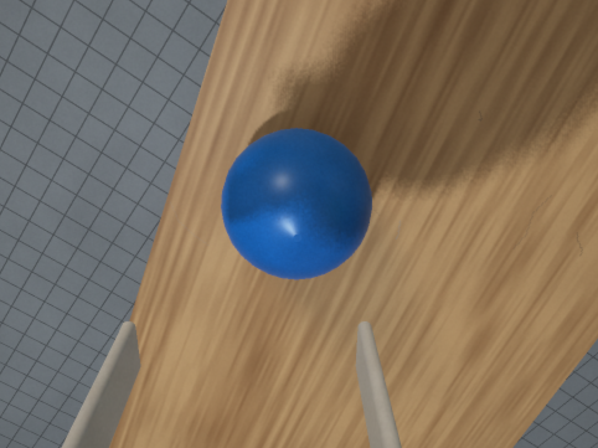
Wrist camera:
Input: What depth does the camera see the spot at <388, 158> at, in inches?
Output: approx. 9.2 inches
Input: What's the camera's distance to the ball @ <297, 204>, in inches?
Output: approx. 7.2 inches
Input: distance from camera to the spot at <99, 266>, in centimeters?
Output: approx. 25.5 centimeters
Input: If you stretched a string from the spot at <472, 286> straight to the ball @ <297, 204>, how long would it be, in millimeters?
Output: approx. 118 millimeters
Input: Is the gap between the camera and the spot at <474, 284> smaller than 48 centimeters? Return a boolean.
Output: true
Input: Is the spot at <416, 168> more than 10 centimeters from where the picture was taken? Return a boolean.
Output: true
